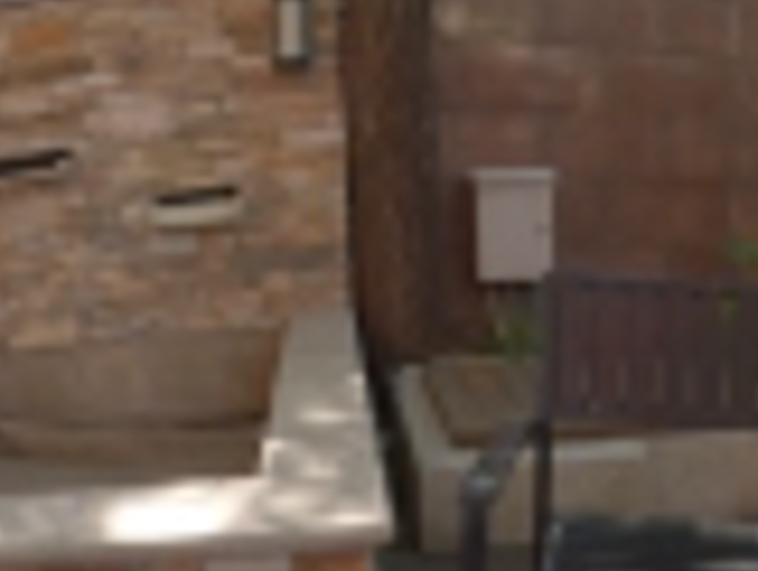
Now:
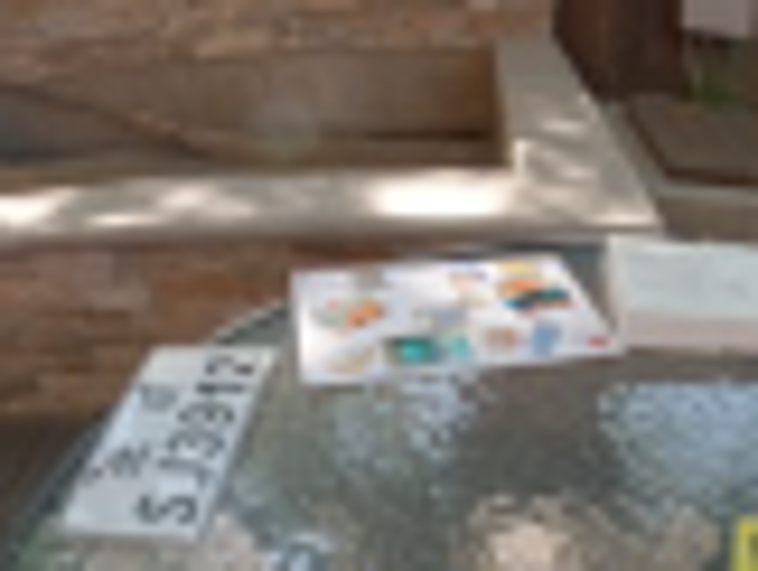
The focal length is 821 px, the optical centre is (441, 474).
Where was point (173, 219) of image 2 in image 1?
out of view
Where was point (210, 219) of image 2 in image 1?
out of view
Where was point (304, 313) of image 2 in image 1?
out of view
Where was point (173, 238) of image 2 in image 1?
out of view
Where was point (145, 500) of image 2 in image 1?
out of view
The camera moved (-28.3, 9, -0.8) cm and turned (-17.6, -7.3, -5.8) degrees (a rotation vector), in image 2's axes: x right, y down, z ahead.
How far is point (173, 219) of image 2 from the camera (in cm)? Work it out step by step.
In image 1: out of view, so can't triangulate
Depth ≈ 139.7 cm
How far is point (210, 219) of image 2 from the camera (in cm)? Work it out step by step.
In image 1: out of view, so can't triangulate
Depth ≈ 139.3 cm
